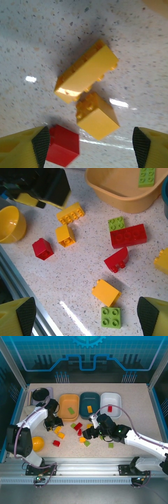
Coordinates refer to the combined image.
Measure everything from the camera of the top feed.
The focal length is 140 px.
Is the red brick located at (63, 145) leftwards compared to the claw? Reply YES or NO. YES
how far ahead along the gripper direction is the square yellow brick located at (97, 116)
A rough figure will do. 4 centimetres
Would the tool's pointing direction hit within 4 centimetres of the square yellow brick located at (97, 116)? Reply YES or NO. YES
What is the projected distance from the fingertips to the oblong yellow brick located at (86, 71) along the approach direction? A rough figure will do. 4 centimetres
